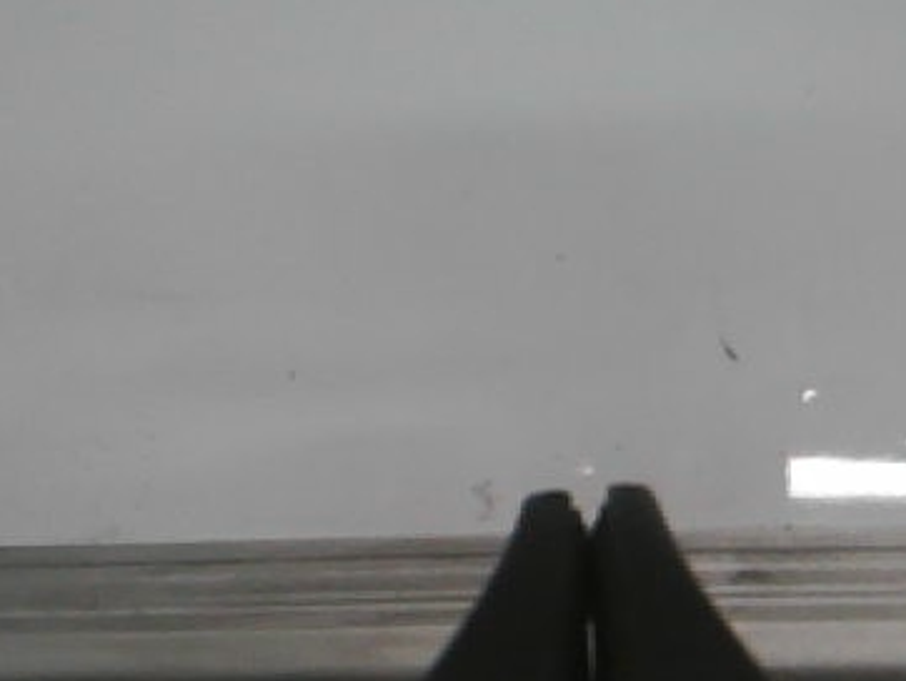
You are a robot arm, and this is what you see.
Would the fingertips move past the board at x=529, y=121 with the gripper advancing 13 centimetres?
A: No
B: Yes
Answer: B
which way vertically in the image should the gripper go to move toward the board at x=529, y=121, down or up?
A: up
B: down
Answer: A
